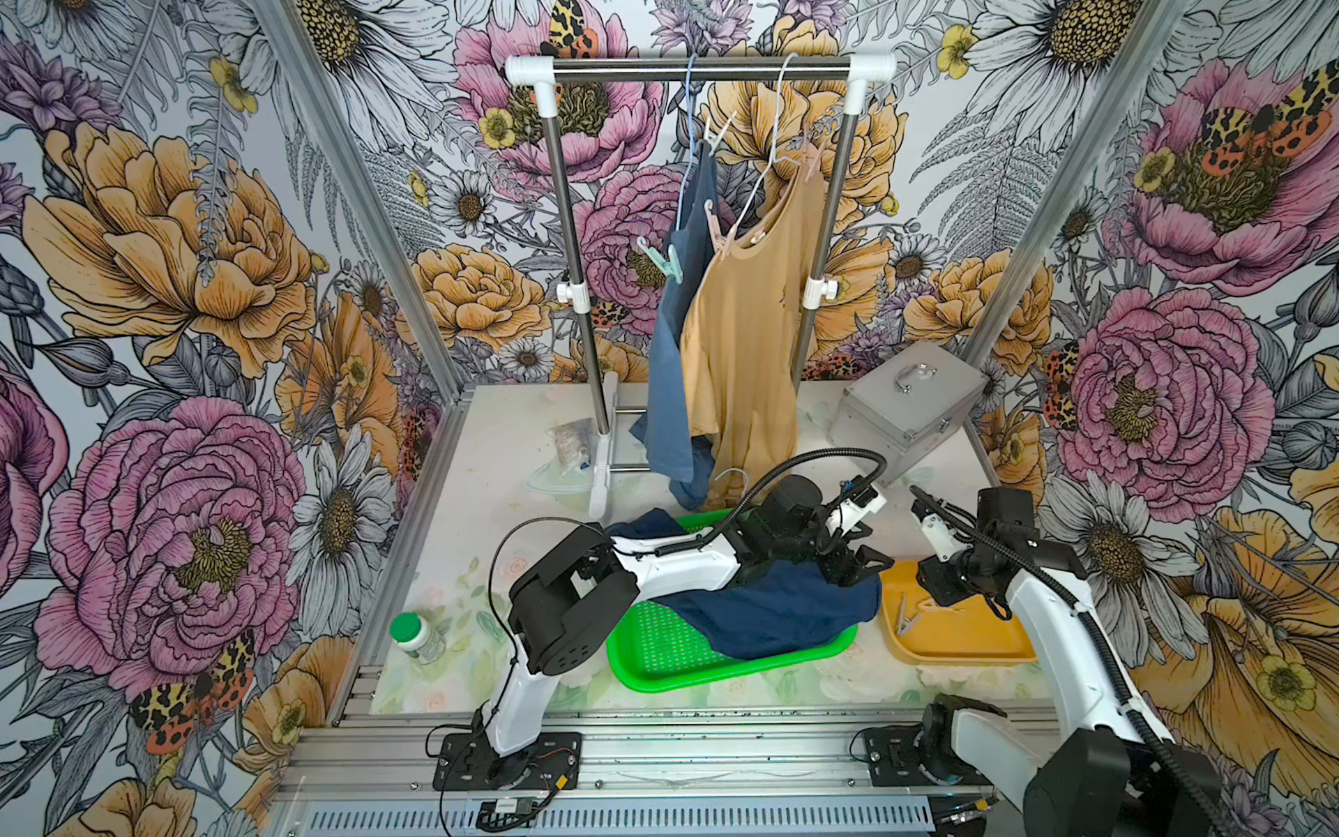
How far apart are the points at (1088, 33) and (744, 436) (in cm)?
77.5
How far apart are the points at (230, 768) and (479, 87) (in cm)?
99.1
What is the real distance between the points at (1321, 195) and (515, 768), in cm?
110.6
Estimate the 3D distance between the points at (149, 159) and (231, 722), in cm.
65.9
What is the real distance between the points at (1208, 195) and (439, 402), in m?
1.38
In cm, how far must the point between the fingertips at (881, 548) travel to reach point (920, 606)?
18.6
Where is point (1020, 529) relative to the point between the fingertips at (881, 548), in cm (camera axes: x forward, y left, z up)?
-14.8, -11.3, 5.6
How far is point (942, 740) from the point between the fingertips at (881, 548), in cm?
25.0
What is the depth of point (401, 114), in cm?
83.3
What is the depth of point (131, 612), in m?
0.54
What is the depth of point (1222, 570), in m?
0.67
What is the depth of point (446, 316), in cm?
113.0
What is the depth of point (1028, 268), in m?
1.02
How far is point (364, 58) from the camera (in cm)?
77.9
